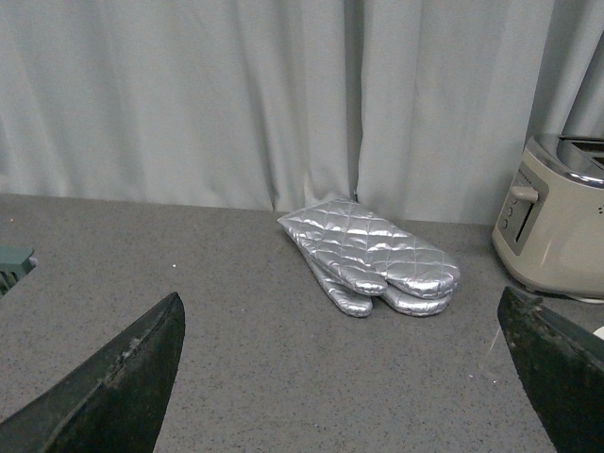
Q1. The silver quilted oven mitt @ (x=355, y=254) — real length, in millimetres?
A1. 281 millimeters.

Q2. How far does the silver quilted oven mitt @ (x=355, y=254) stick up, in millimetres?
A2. 49 millimeters.

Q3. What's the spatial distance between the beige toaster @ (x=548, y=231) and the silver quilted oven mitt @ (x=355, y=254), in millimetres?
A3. 251 millimeters.

